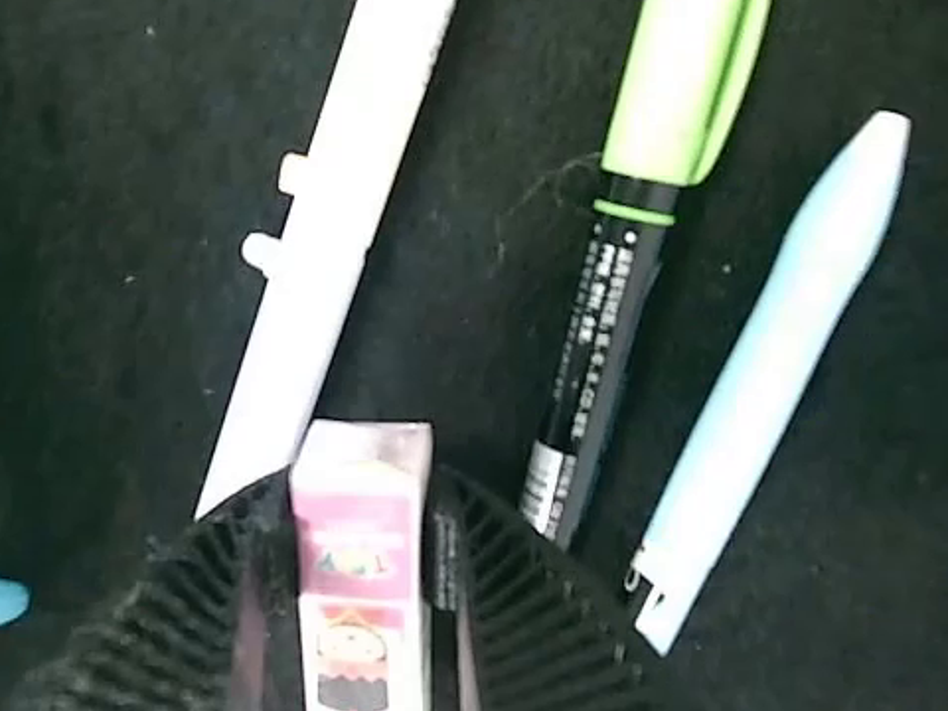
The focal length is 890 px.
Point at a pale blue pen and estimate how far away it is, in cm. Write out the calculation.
Location: (836, 234)
Opposite edges: (729, 358), (801, 394)
Span in pixels = √((801 − 729)² + (394 − 358)²) = 80 px
Physical span ≈ 1.1 cm
Distance = focal length × physical span ÷ span in pixels = 890 × 1.1 ÷ 80 = 12.2 cm
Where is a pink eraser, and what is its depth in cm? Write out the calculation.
Location: (362, 474)
Opposite edges: (302, 624), (428, 625)
Span in pixels = √((428 − 302)² + (625 − 624)²) = 126 px
Physical span ≈ 1.8 cm
Distance = focal length × physical span ÷ span in pixels = 890 × 1.8 ÷ 126 = 12.7 cm
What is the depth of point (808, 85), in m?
0.127
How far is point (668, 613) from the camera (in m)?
0.142
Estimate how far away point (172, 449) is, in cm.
15.0
